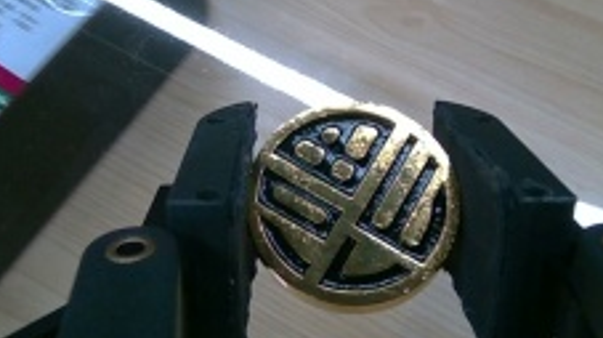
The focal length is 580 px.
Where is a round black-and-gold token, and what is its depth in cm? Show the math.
Location: (354, 198)
Edge pixels: (353, 105), (353, 307)
Apparent span = 307 − 105 = 202 px
Actual span ≈ 3.1 cm
Distance from the camera = focal length × actual span ÷ apparent span = 580 × 3.1 ÷ 202 = 8.9 cm
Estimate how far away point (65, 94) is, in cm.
20.6
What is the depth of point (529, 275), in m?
0.074
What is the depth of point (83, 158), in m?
0.232
